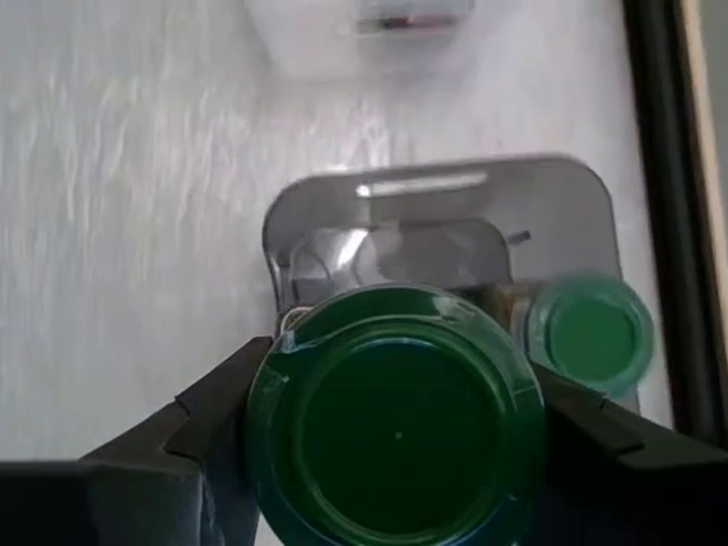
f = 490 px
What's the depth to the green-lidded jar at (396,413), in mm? 73 mm
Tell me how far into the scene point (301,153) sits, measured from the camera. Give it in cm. 27.4 cm
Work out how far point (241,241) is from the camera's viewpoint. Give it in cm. 26.5 cm
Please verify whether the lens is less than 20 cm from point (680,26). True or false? false
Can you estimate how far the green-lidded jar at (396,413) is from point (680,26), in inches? 13.3 in
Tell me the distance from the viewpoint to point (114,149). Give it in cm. 25.9 cm
